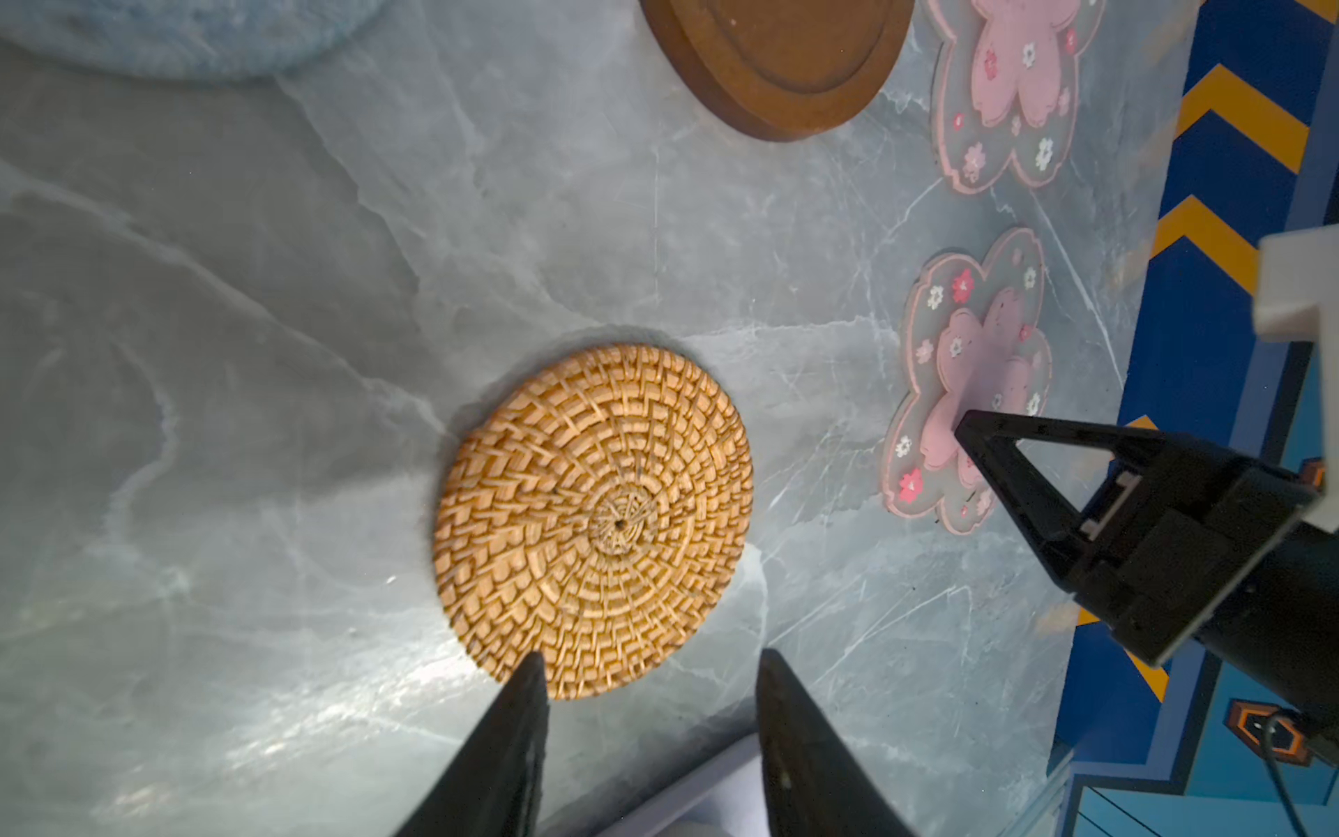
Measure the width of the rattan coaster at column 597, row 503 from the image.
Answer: Best guess: 105 mm.
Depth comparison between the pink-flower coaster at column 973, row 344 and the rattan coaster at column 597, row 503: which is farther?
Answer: The pink-flower coaster is the farther one.
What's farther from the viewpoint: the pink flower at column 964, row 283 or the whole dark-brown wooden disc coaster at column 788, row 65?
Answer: That's the pink flower.
